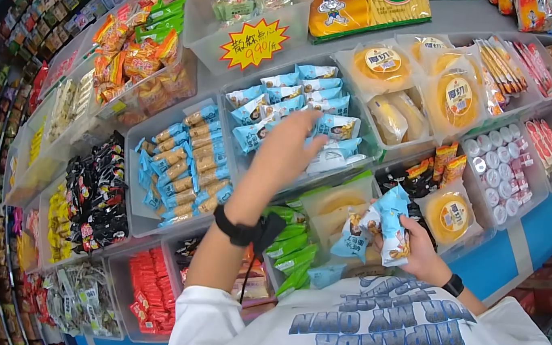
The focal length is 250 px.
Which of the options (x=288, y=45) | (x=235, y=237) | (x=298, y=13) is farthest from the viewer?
(x=288, y=45)

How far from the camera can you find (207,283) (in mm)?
356

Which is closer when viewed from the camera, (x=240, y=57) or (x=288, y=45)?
(x=240, y=57)

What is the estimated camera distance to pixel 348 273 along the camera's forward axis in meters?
0.48

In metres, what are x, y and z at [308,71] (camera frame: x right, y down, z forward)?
(0.072, -0.242, 0.559)

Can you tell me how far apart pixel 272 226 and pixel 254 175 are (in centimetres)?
9.3

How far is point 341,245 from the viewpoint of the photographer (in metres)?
0.45

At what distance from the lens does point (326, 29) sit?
532 mm

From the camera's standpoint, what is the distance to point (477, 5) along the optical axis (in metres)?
0.53

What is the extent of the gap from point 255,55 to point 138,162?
41.0 centimetres

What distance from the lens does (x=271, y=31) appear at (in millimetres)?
477

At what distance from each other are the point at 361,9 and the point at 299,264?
2.133 feet

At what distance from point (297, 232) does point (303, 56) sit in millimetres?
426

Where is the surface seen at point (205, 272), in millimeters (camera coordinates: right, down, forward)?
(-114, 150, 351)

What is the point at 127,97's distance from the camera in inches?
19.41

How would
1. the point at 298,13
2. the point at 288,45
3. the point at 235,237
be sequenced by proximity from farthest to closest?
the point at 288,45, the point at 298,13, the point at 235,237

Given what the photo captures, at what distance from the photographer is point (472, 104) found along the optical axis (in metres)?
0.39

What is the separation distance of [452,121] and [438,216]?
0.863 feet

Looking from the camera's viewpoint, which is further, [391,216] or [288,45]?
[288,45]

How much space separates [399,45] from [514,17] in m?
0.71

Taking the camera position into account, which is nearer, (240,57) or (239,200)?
(239,200)

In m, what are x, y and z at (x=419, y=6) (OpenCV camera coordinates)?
(0.378, -0.481, 0.501)

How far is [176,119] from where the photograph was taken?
62.5 centimetres
